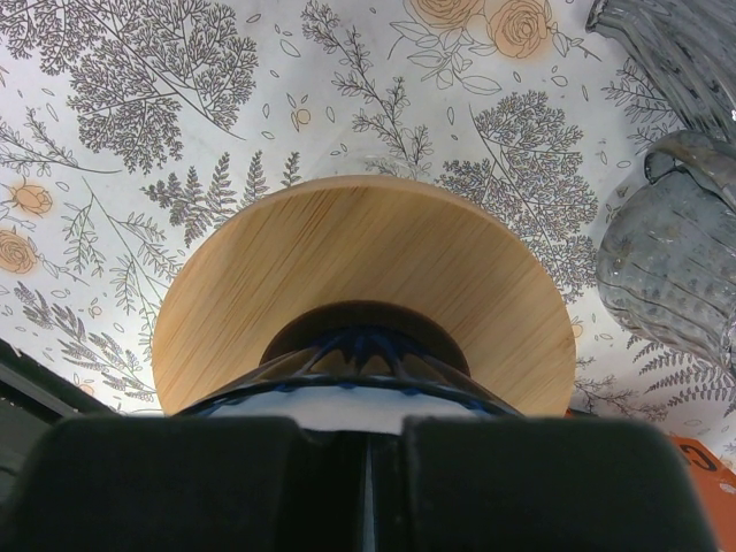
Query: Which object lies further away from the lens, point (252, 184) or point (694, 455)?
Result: point (694, 455)
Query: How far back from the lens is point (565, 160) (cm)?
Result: approx. 24 cm
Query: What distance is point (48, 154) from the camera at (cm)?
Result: approx. 24 cm
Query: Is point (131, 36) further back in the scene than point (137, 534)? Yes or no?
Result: yes
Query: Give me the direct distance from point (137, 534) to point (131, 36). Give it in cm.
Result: approx. 25 cm
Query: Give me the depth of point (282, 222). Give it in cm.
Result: approx. 11 cm
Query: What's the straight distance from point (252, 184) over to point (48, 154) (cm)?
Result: approx. 11 cm
